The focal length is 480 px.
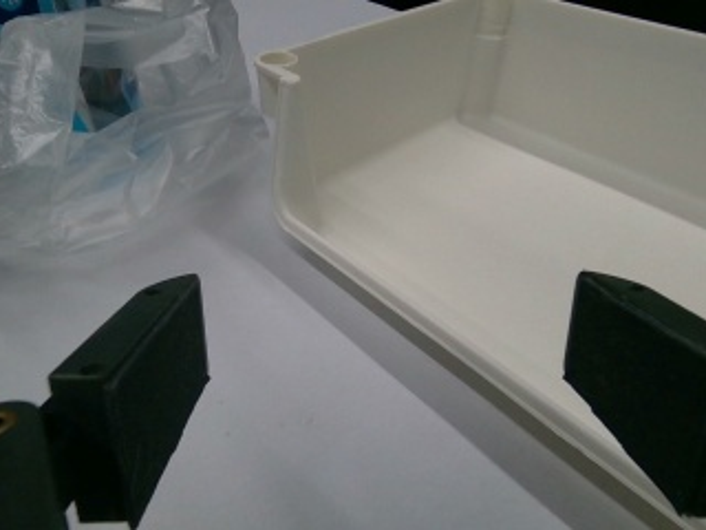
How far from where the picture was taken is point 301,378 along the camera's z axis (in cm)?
18.6

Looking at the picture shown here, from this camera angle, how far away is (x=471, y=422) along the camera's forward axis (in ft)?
0.578

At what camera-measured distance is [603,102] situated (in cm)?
28.3

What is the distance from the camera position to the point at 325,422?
173mm

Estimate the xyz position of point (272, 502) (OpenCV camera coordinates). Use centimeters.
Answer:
(-2.6, 7.6, 15.2)

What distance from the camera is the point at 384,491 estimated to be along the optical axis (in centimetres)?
15.7

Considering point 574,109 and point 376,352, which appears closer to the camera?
point 376,352

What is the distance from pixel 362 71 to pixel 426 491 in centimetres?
20.4

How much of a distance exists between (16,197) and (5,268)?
0.065 meters

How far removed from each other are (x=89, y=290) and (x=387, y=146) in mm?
186

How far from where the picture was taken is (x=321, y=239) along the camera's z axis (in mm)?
207

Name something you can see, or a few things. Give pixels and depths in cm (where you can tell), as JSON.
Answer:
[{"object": "clear plastic bag", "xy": [43, 133]}, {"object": "white tray", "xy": [407, 299], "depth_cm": 18.4}]

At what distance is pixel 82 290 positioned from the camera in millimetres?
212

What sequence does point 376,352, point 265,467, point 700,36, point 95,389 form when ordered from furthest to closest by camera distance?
point 700,36 → point 376,352 → point 265,467 → point 95,389

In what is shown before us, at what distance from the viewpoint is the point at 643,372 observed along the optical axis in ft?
0.257

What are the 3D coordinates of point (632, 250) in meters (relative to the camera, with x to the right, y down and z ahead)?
(0.143, -0.007, 0.248)

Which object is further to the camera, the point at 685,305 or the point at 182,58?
the point at 685,305

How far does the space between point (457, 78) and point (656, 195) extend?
14.0cm
